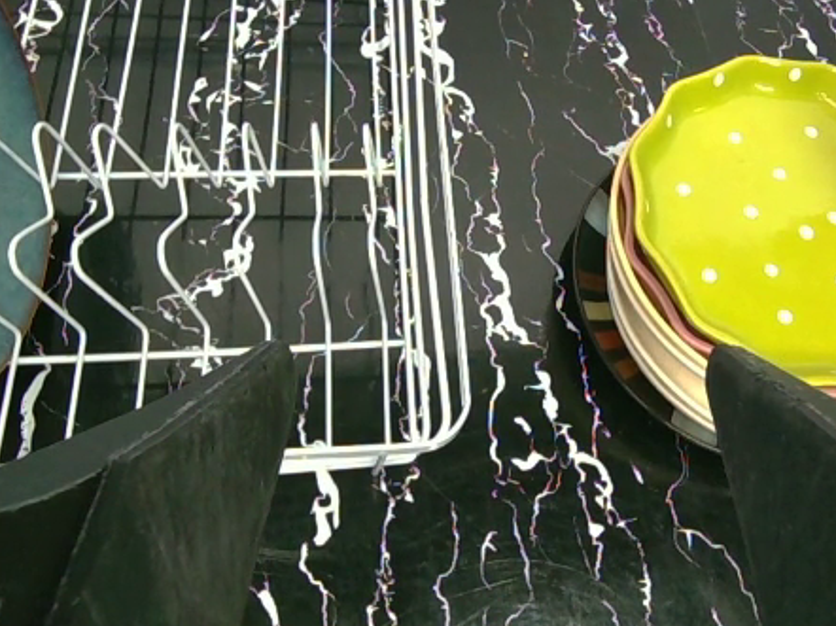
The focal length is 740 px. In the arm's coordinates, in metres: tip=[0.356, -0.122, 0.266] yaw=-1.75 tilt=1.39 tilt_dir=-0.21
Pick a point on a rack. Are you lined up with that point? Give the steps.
Rack: at (241, 169)
Going straight down, the gripper lands at: (417, 561)
Gap right in the picture: about -0.125 m
Gap up in the picture: about 0.221 m
Picture right, in the arm's axes = (cos(yaw), sin(yaw)) = (cos(-1.75), sin(-1.75)) = (-0.178, -0.984)
Picture up, in the arm's axes = (-sin(yaw), cos(yaw)) = (0.984, -0.178)
Move = gap right * picture right + gap up * picture up = -0.125 * (-0.178, -0.984) + 0.221 * (0.984, -0.178) = (0.240, 0.084) m
Goal = tip + move = (0.356, -0.122) + (0.240, 0.084) = (0.596, -0.038) m
Length of the move = sqrt(0.240^2 + 0.084^2) = 0.254 m
Lined up (within 0.02 m)? 0.254 >= 0.02, so no
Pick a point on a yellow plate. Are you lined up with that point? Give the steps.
Yellow plate: at (804, 208)
Going straight down, the gripper lands at: (417, 561)
Gap right in the picture: about 0.187 m
Gap up in the picture: about 0.169 m
Picture right, in the arm's axes = (cos(yaw), sin(yaw)) = (cos(-1.75), sin(-1.75)) = (-0.178, -0.984)
Picture up, in the arm's axes = (-sin(yaw), cos(yaw)) = (0.984, -0.178)
Move = gap right * picture right + gap up * picture up = 0.187 * (-0.178, -0.984) + 0.169 * (0.984, -0.178) = (0.133, -0.214) m
Goal = tip + move = (0.356, -0.122) + (0.133, -0.214) = (0.489, -0.336) m
Length of the move = sqrt(0.133^2 + (-0.214)^2) = 0.252 m
Lined up (within 0.02 m)? 0.252 >= 0.02, so no
